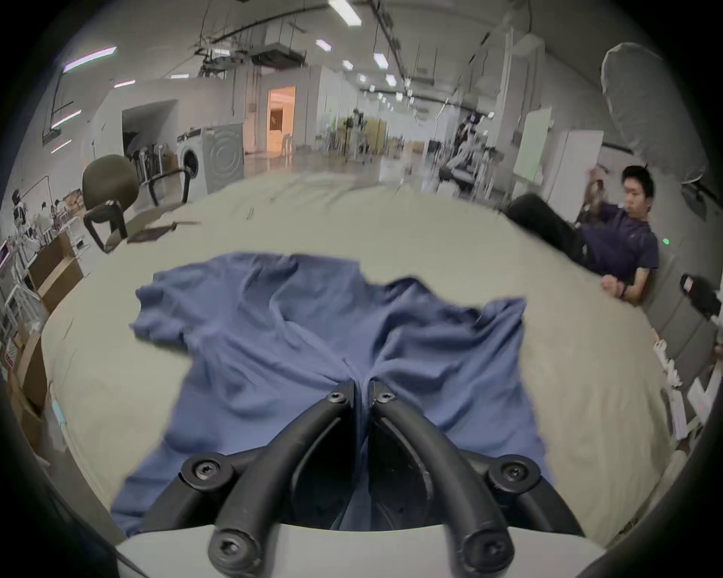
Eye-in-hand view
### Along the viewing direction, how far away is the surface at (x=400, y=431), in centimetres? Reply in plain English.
Approximately 6.9 centimeters.

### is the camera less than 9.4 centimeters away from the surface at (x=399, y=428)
Yep

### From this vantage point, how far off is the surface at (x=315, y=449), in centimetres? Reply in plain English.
6.2 centimeters, roughly.

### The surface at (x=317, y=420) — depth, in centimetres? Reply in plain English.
Close to 7.2 centimeters.

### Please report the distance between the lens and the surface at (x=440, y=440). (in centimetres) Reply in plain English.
About 6.1 centimeters from the camera.

